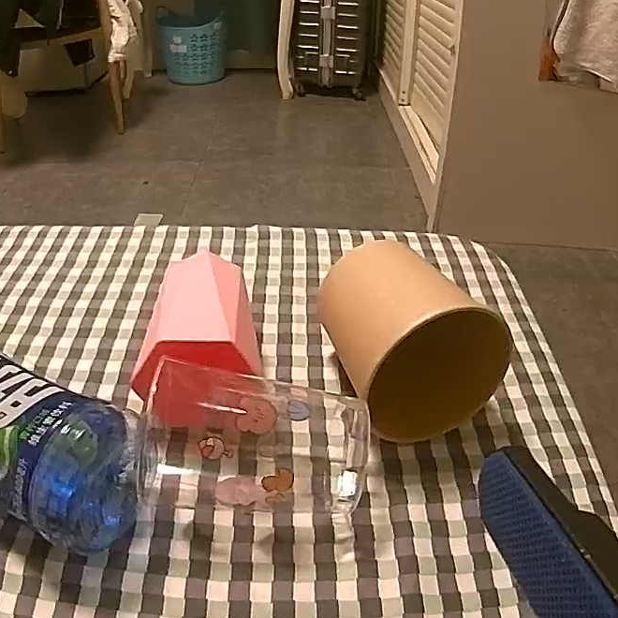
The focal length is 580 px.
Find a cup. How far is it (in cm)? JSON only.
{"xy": [426, 357], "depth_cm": 31.9}
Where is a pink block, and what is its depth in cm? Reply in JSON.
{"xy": [202, 314], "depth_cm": 29.1}
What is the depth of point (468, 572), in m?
0.223
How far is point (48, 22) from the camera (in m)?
1.474
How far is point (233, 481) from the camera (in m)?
0.226
